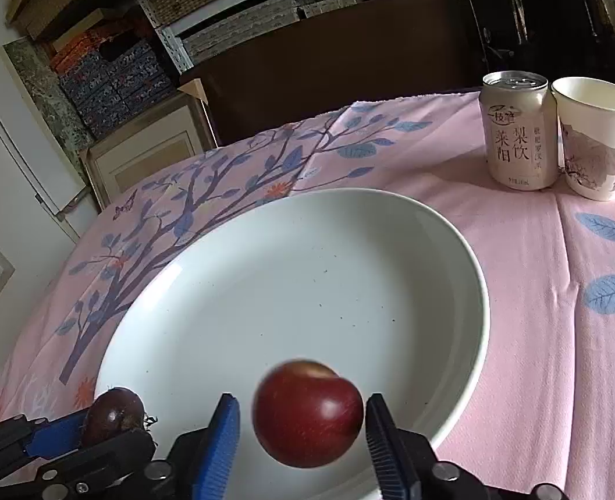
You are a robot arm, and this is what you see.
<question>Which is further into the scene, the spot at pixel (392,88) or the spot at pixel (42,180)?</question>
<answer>the spot at pixel (42,180)</answer>
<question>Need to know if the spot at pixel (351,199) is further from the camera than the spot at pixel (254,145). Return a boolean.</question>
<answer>false</answer>
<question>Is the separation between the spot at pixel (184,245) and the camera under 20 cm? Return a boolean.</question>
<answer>false</answer>
